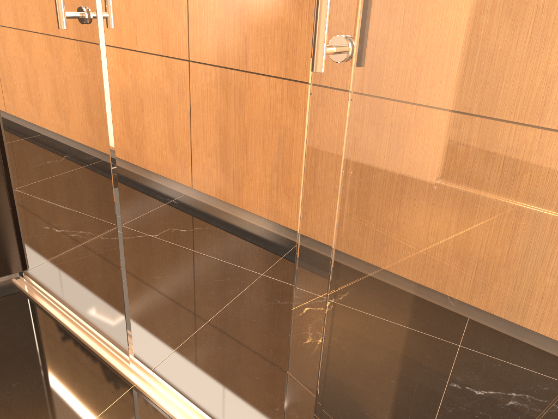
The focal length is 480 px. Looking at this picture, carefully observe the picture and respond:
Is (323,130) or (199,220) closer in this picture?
(323,130)

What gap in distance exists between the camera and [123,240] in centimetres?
276

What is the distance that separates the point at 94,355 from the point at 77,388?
0.17m

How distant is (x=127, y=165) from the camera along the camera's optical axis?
3.80 meters

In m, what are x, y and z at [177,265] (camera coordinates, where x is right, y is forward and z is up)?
(-0.53, 2.55, -0.30)

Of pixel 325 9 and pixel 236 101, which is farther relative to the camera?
pixel 236 101

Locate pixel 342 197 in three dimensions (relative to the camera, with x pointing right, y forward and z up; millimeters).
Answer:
(123, 937, 23)

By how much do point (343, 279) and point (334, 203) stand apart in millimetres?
157

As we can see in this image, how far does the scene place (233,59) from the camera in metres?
2.69

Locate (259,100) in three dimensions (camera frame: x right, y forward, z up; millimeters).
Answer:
(-109, 2656, 600)

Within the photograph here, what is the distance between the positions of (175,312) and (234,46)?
1.46 meters

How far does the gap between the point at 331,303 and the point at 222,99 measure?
2.04 m

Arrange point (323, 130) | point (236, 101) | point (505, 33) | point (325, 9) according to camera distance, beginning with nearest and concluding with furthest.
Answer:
1. point (505, 33)
2. point (325, 9)
3. point (323, 130)
4. point (236, 101)

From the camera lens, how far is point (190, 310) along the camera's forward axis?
7.22 ft

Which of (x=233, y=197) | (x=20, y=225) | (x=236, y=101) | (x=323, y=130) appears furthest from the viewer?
(x=233, y=197)

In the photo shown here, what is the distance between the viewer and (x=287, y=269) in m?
2.57

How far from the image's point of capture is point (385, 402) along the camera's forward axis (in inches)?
40.0

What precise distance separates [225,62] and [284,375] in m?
1.74

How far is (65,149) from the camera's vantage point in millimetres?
1679

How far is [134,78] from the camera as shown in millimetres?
3326

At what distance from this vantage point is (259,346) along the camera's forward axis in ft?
6.57

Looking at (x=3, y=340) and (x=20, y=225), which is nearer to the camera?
(x=3, y=340)

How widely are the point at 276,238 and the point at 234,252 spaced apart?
11.9 inches
